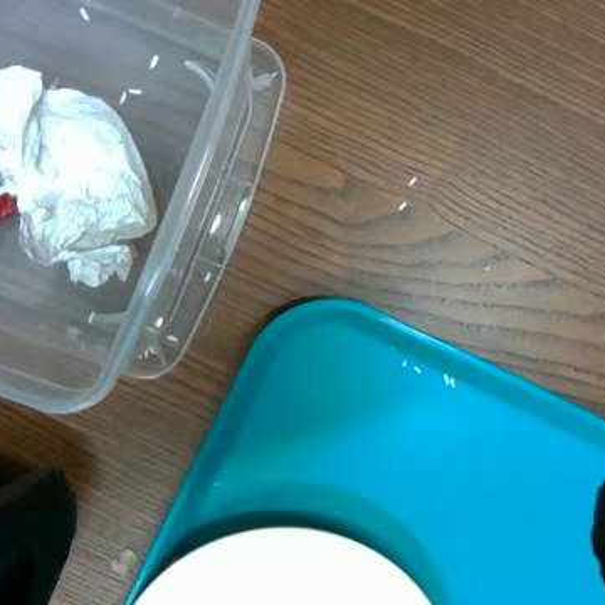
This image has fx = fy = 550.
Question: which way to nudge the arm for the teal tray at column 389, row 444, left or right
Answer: right

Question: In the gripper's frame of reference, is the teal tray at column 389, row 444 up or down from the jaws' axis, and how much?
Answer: 13.3cm down

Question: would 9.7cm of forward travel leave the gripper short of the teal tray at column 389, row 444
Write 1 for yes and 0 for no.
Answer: 1

